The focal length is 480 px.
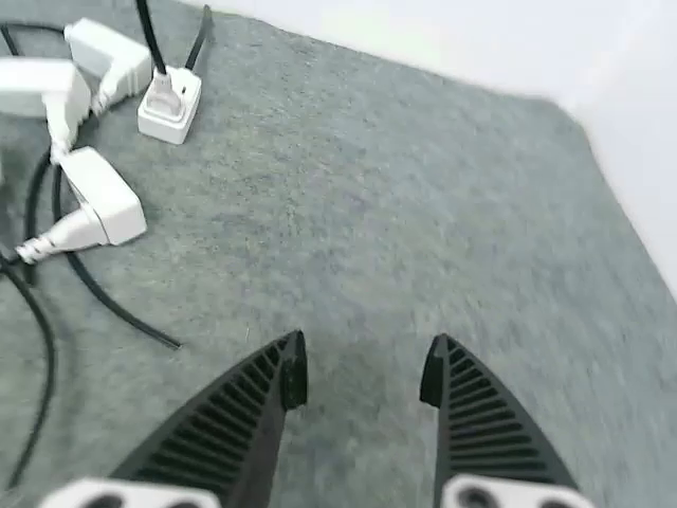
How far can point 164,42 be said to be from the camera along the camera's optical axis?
0.35 meters

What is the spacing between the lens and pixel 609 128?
0.48 m

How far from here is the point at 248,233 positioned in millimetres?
286

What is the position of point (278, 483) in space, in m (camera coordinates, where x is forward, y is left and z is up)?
(0.221, 0.032, -0.105)

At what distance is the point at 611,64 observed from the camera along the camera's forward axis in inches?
18.71

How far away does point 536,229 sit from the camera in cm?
39.8

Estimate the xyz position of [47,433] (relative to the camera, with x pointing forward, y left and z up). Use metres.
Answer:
(0.196, 0.124, -0.074)

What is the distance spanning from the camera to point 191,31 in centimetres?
36.5

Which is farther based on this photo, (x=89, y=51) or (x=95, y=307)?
(x=89, y=51)

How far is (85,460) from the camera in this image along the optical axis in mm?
196

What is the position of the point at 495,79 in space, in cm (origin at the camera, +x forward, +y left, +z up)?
(49.6, -15.3, 18.1)

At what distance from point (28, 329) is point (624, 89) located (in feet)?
1.69

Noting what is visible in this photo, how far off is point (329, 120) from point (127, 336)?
22.0 cm

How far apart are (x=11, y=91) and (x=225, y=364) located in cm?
19.0

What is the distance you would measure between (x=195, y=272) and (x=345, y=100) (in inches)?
8.06

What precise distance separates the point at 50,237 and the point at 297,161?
16.0 centimetres

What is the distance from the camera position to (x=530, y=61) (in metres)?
0.48

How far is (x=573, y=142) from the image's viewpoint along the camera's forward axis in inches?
19.55

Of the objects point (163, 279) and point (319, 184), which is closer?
point (163, 279)

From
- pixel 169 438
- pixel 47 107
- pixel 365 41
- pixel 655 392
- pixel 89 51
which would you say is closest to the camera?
pixel 169 438

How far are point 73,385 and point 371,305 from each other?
0.529ft

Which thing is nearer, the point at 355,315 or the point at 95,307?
the point at 95,307

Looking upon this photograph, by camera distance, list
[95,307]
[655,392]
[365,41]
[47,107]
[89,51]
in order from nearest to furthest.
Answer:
[95,307]
[47,107]
[89,51]
[655,392]
[365,41]
